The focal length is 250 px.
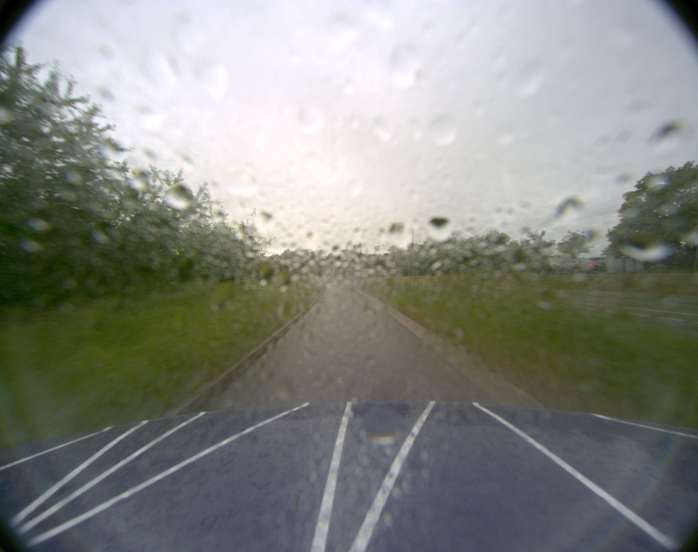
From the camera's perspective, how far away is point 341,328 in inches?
316

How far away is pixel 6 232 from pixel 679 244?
44.2 metres

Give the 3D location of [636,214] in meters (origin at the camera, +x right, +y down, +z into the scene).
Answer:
(26.69, -6.00, 22.84)

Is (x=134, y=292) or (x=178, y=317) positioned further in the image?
(x=134, y=292)

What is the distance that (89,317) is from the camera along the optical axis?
4712 mm

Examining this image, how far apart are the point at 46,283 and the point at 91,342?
666cm

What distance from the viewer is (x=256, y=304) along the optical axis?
9265mm

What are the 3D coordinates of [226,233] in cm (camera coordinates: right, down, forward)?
(-1206, -439, 2380)

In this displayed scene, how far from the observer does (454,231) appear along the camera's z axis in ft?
246

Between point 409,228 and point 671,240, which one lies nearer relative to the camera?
point 671,240

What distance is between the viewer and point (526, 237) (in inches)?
1152

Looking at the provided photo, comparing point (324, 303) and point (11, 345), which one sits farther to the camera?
point (324, 303)

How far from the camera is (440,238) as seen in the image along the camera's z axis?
74.6 m

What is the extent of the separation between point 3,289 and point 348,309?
10961 mm

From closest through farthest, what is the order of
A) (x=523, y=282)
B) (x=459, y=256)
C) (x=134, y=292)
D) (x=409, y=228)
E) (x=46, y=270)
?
(x=46, y=270) < (x=134, y=292) < (x=523, y=282) < (x=409, y=228) < (x=459, y=256)

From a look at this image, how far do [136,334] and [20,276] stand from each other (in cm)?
566

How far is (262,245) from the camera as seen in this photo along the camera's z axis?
78.6 feet

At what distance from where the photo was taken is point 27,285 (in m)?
6.70

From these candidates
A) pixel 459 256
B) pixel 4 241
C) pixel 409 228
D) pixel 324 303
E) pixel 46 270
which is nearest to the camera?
pixel 4 241

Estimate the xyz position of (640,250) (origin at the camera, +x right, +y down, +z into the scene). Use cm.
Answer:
(2865, -276, 2421)

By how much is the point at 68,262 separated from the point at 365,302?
12465 mm

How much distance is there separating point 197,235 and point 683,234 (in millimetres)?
35924

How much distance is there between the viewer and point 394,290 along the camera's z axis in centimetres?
1337
